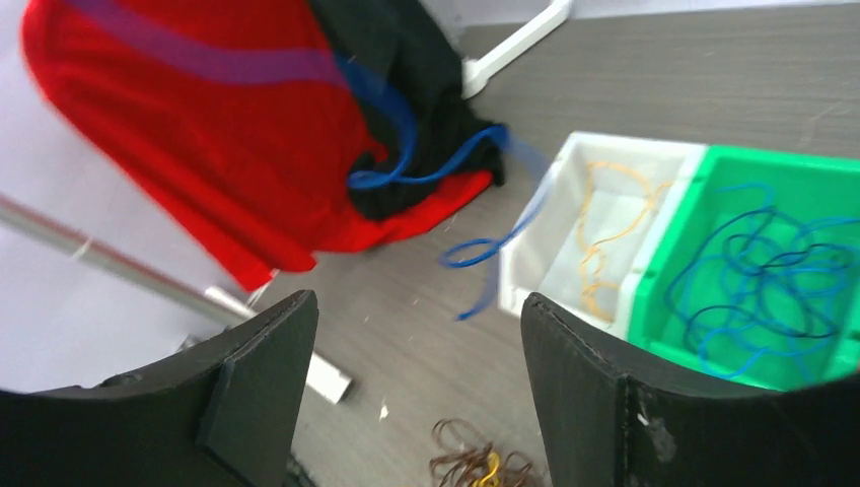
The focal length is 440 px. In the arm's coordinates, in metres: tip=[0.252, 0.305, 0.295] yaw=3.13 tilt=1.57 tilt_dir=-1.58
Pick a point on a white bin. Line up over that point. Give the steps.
White bin: at (643, 169)
Spot straight below the gripper: (596, 471)
Gap right in the image ≈ 0.112 m
Gap up in the image ≈ 0.226 m
Image right, in the arm's axes = (cos(yaw), sin(yaw)) = (cos(3.13), sin(3.13)) = (-1.000, 0.012)
Image up, in the arm's axes = (-sin(yaw), cos(yaw)) = (-0.012, -1.000)
Move = gap right × image right + gap up × image up = 0.112 × (-1.000, 0.012) + 0.226 × (-0.012, -1.000) = (-0.115, -0.225) m
Target = tip + move = (0.252, 0.305) + (-0.115, -0.225) = (0.137, 0.080) m
Length of the move = √((-0.115)² + (-0.225)²) = 0.253 m
Lined up already (within 0.02 m)? 0.253 ≥ 0.02, so no
